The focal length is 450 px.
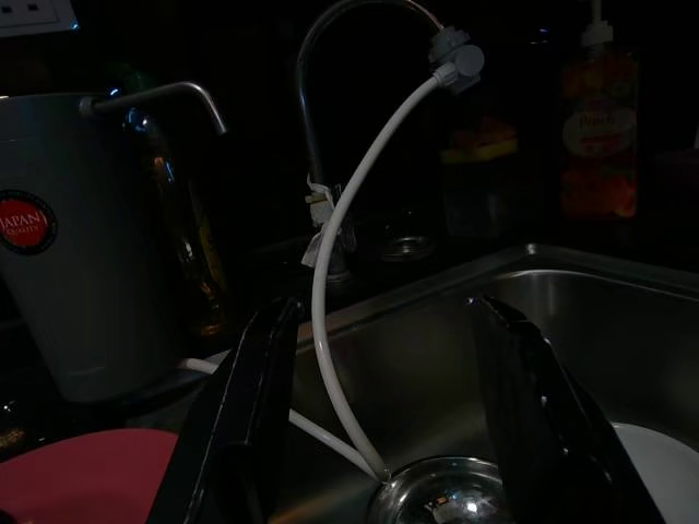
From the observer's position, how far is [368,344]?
0.457 m

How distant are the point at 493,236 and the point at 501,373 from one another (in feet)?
1.659

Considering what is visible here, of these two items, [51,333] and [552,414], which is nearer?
[552,414]

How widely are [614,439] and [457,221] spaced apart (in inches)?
21.02

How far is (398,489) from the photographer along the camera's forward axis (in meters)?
0.390

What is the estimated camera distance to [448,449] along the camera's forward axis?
0.473m

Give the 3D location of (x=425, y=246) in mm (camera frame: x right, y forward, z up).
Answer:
(88, 556, 16)

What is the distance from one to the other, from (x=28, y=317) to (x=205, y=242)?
149mm

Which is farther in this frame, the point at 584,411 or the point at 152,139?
the point at 152,139

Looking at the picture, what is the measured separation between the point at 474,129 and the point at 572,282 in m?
0.230

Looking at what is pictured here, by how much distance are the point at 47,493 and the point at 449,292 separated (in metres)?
0.382

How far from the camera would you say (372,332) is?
0.459m

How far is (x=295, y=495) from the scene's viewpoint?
1.364ft

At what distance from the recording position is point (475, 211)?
56.4 cm

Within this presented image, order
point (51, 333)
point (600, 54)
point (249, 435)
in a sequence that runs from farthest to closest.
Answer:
1. point (600, 54)
2. point (51, 333)
3. point (249, 435)

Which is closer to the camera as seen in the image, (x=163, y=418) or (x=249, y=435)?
(x=249, y=435)

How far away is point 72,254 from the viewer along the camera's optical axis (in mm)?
316

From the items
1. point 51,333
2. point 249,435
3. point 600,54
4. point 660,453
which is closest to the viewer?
point 249,435

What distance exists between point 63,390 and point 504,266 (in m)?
0.459

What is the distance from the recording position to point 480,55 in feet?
1.292

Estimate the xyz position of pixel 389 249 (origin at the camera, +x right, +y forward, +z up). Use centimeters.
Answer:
(4.3, 55.7, 1.1)

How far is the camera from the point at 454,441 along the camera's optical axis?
1.570 feet

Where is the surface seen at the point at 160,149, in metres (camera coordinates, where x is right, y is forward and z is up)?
(-0.172, 0.390, 0.097)
